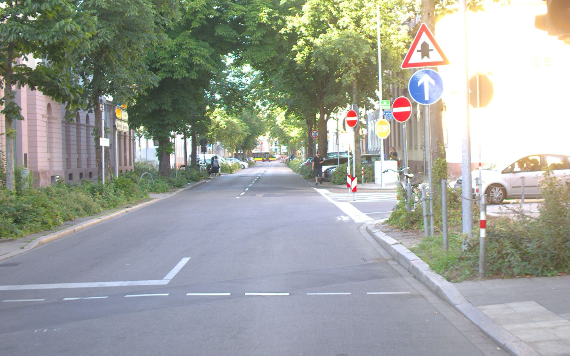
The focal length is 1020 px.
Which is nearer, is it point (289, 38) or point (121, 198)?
point (121, 198)

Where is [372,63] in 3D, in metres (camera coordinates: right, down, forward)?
(4.60, -5.73, 52.68)

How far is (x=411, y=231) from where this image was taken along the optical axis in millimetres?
18655

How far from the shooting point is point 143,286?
12571mm

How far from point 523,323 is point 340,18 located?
44446 mm

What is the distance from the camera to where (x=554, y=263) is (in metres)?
12.0

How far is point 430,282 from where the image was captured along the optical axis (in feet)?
42.0

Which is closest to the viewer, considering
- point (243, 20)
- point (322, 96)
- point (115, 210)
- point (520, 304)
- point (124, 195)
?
point (520, 304)

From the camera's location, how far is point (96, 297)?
11639 mm

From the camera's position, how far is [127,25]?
111 ft

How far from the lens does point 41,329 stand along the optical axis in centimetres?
945

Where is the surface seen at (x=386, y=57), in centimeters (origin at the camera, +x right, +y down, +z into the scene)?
(517, -583, 5082)

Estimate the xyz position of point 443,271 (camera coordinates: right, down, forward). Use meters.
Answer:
(2.02, 1.21, 12.77)

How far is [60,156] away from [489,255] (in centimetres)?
4116

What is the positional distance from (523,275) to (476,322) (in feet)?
8.10

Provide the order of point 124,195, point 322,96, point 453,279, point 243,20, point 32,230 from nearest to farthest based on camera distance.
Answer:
point 453,279 → point 32,230 → point 124,195 → point 243,20 → point 322,96

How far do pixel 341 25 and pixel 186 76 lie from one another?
8.37 m

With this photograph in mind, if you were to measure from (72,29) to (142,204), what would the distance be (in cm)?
1217

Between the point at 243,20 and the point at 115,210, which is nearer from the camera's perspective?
the point at 115,210

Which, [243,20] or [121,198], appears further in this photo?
[243,20]

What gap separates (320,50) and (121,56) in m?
21.8

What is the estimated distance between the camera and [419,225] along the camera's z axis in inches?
751

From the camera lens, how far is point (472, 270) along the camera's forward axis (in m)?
12.7
